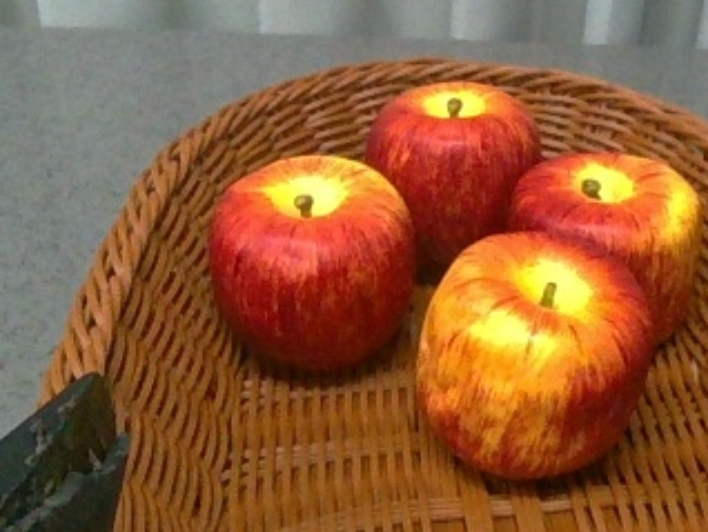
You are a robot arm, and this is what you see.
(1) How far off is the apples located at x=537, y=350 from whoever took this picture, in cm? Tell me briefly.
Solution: The camera is 24cm from the apples located at x=537, y=350.
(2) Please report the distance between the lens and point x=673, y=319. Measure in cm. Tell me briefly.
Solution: I'd say 31cm.
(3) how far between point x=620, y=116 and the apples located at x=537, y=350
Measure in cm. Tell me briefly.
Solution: My estimate is 18cm.
